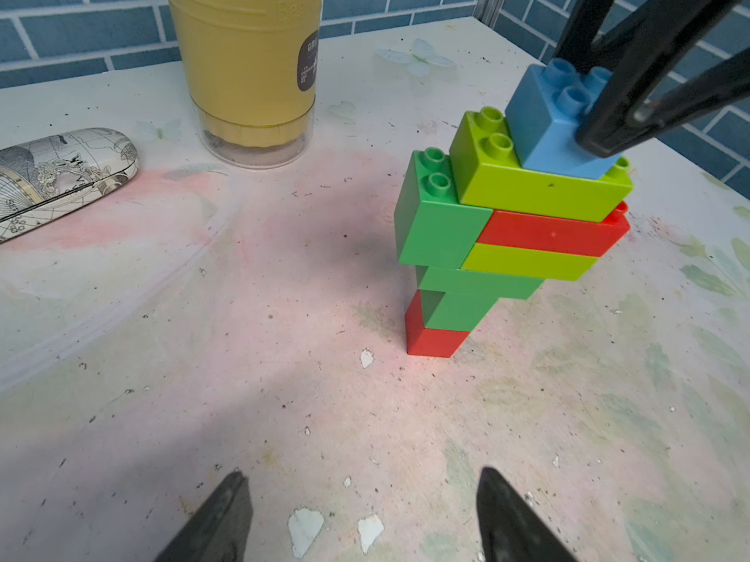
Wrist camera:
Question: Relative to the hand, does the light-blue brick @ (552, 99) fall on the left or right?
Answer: Right

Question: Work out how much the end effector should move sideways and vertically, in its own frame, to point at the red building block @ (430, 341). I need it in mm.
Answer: Right: 46 mm / down: 57 mm

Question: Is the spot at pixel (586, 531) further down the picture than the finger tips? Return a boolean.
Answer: True

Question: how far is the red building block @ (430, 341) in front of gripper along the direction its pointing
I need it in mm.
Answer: 130 mm

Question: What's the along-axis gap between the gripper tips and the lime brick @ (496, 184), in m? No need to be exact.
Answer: 0.06 m

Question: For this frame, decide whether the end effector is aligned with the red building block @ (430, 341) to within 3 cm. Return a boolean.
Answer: False

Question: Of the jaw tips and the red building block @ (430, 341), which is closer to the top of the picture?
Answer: The red building block @ (430, 341)

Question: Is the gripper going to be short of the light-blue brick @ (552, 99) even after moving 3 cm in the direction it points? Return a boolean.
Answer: True

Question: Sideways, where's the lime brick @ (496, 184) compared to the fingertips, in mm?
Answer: Right: 48 mm

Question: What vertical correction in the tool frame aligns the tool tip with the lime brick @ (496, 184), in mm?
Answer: Up: 58 mm

